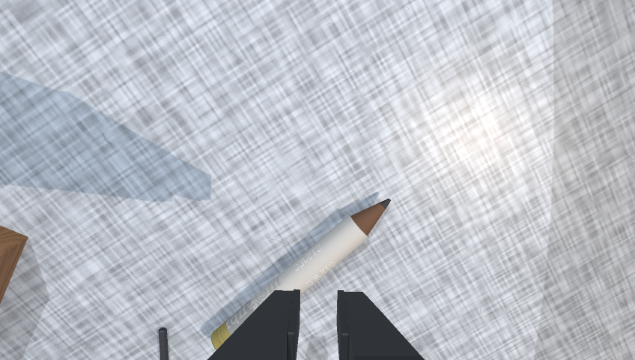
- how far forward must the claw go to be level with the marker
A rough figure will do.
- Still 9 centimeters.
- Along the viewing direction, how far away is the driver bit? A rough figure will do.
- I'd estimate 26 centimeters.
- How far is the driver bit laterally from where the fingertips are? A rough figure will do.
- 10 centimeters to the left, more or less.
